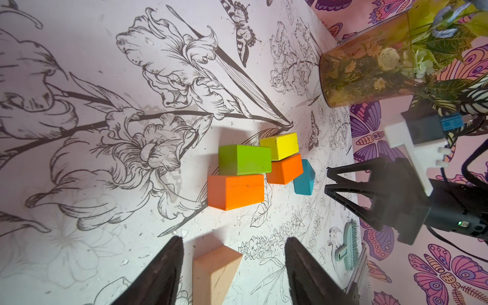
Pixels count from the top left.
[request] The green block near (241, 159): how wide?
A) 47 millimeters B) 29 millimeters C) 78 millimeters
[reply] B
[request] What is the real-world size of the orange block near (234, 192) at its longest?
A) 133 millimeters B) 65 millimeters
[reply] B
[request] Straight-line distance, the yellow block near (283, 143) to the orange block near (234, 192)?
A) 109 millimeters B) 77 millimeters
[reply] A
